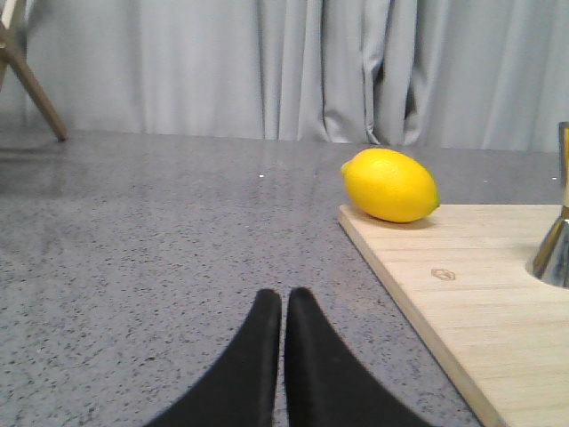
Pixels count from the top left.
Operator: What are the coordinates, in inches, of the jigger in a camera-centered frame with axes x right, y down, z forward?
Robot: (7.7, 2.0, 12.9)
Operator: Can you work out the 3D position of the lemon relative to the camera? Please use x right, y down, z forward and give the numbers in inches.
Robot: (3.7, -0.3, 14.9)
